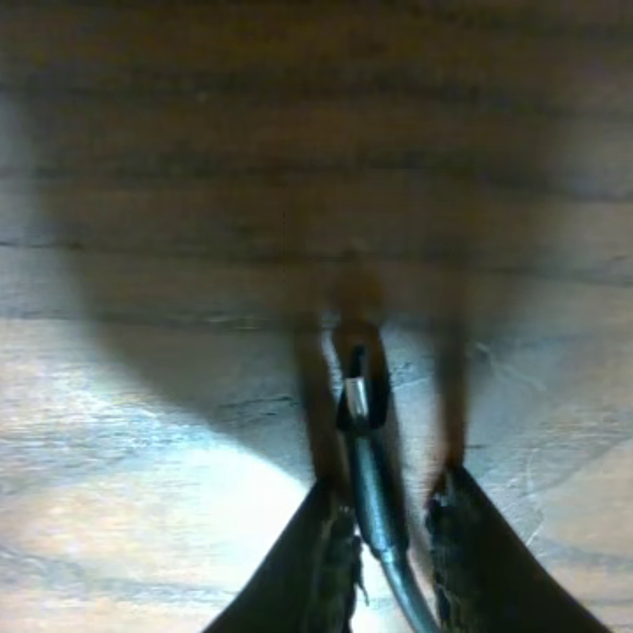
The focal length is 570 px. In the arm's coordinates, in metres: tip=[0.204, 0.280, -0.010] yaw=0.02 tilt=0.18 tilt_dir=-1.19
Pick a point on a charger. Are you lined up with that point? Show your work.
Charger: pixel (368, 461)
Going straight down, the gripper lands at: (371, 517)
Error right in the image ≈ 0.000 m
Error up in the image ≈ 0.013 m
Image right, in the arm's axes = (cos(yaw), sin(yaw)) = (cos(0.02), sin(0.02)) = (1.000, 0.020)
Image up, in the arm's axes = (-sin(yaw), cos(yaw)) = (-0.020, 1.000)
Move = error right × image right + error up × image up = 0.000 × (1.000, 0.020) + 0.013 × (-0.020, 1.000) = (0.000, 0.013) m
Target = tip + move = (0.204, 0.280) + (0.000, 0.013) = (0.204, 0.293) m
Length of the move = √(0.000² + 0.013²) = 0.013 m
Lined up (within 0.02 m)? 0.013 < 0.02, so yes
